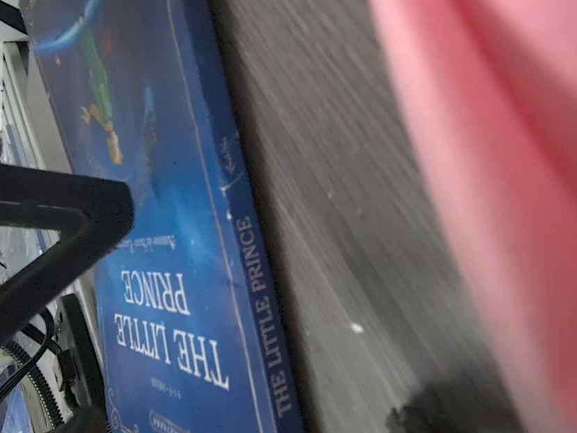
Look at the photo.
Looking at this photo, what's the depth of the spot at (463, 150)?
=> 82 mm.
What is the distance between the camera and the spot at (170, 246)?
=> 156 mm.
Calculate the distance from the spot at (458, 397) to the spot at (374, 223).
=> 34 mm.
How far back from the lens is the spot at (458, 397)?
=> 95 mm.
How far into the scene is the spot at (68, 258), counting from the camera?
=> 140 mm.
Work out how far the spot at (374, 223) is from the camera's viewpoint.
=> 101 mm.
